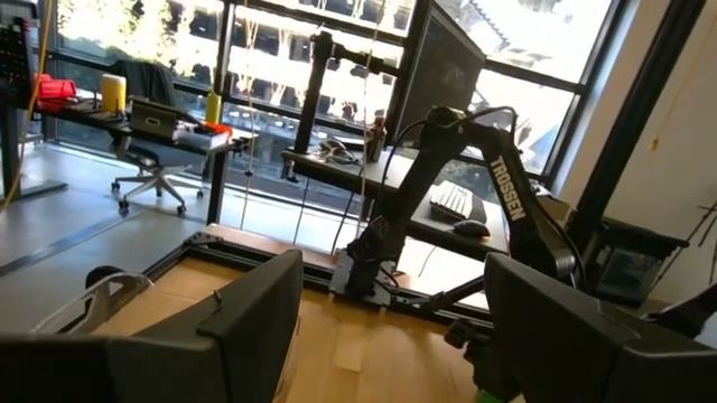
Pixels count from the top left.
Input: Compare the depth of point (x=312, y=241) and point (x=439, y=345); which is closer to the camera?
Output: point (x=439, y=345)
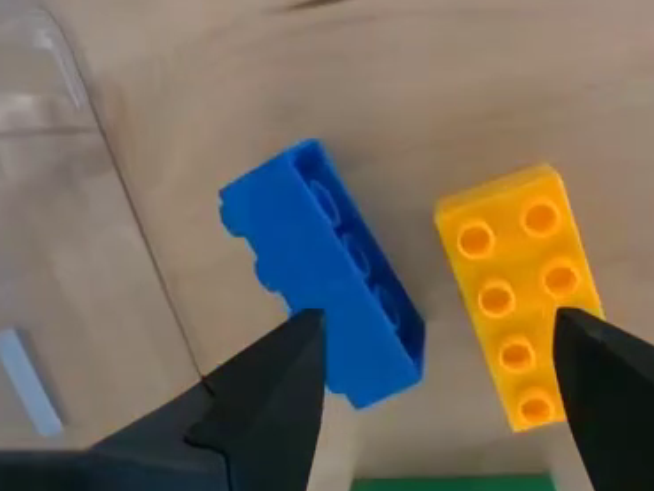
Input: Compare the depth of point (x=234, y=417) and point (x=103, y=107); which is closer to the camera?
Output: point (x=234, y=417)
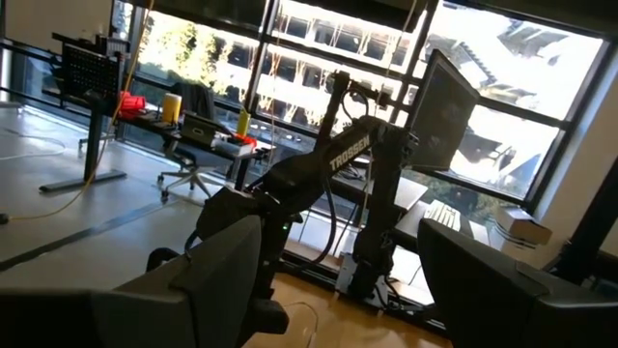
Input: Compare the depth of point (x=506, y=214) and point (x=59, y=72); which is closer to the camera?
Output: point (x=59, y=72)
